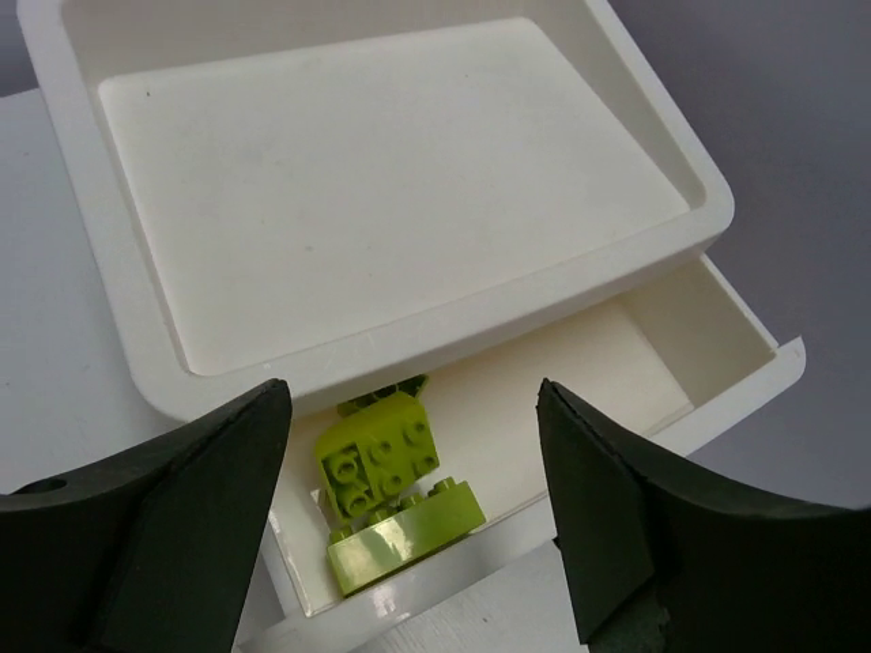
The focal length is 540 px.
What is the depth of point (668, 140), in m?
0.262
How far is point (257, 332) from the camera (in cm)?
19.1
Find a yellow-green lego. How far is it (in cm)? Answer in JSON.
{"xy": [379, 449], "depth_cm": 21.9}
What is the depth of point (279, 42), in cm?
25.9
